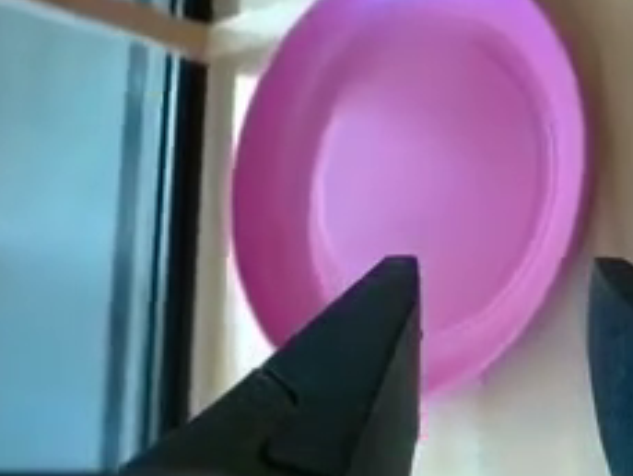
Quick one: the spot at column 111, row 300 nearer the lens than the spot at column 498, row 399? Format: JSON
Answer:
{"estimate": false}
Distance of the spot at column 125, row 186 from the lens (centimetres)? Format: JSON
Answer:
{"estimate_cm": 214.2}
Farther one, the spot at column 76, row 175 or the spot at column 230, row 87? Format: JSON
Answer:
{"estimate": "spot at column 76, row 175"}
Compare the spot at column 244, row 416 with the spot at column 360, row 67: which one is closer to the camera? Format: JSON
Answer:
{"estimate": "spot at column 244, row 416"}
